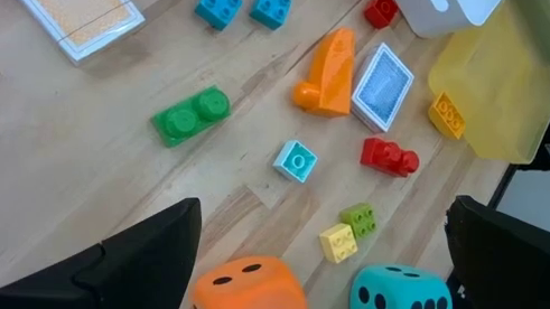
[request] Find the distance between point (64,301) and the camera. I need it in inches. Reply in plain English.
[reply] Relative to the camera, point (64,301) sits at a depth of 2.2 inches.
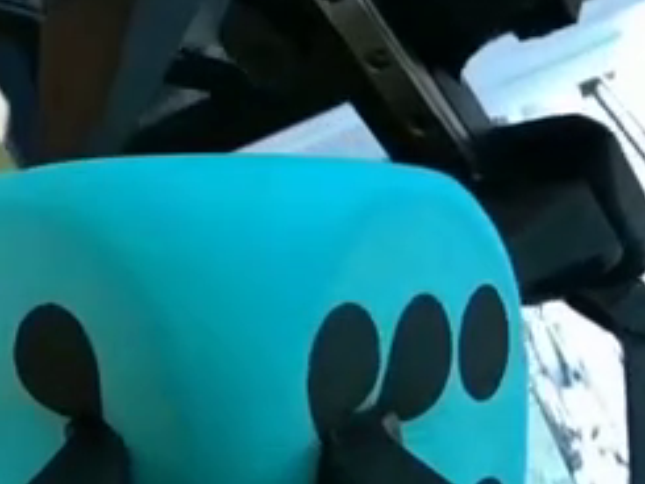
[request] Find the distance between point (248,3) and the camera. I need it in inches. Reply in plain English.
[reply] Relative to the camera, point (248,3) sits at a depth of 7.8 inches.
